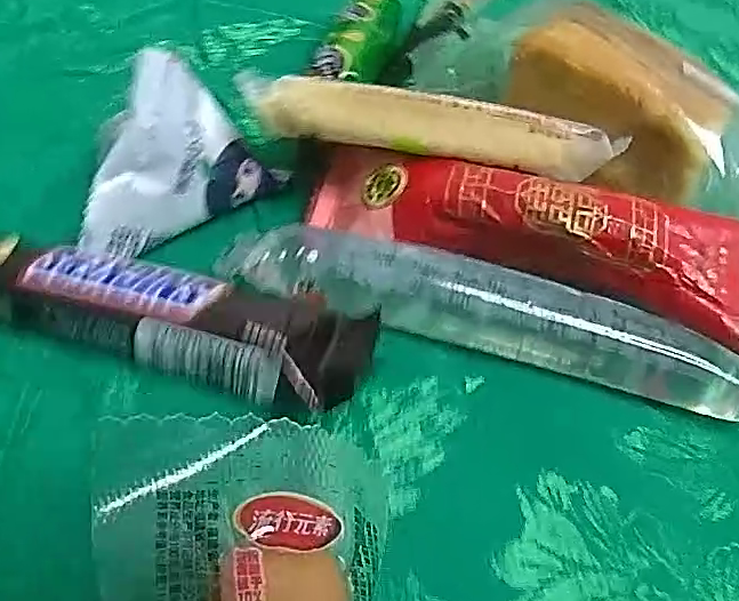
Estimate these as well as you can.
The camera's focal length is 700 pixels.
<question>The point at (659,369) or the point at (246,555): which one is nearer the camera?</question>
<answer>point at (246,555)</answer>
<question>how far is the point at (246,555) from the point at (677,550) in real life
Use centimeters. Leave out the unit.</question>
<answer>12.0</answer>
<question>Give me the range from the camera to the point at (335,104). Use centimeters. Leave out the unit.</question>
<answer>20.8</answer>
<question>is the camera less than 40 cm away from the point at (705,422)</question>
<answer>Yes</answer>
<question>What depth would a depth sensor at the camera report for the point at (677,550) (centimeters)? Leave out the unit.</question>
<answer>16.1</answer>
<question>distance camera the point at (51,360)
Use centimeters. Leave out the unit.</question>
<answer>16.8</answer>
<question>Give the depth of the point at (159,256) relative to the camera. Use centimeters. Leave out the unit.</question>
<answer>19.6</answer>
<question>Roughly how far is the point at (705,422) from the point at (659,369) in the actual scene (centimeters)? Leave out the unit.</question>
<answer>2.5</answer>
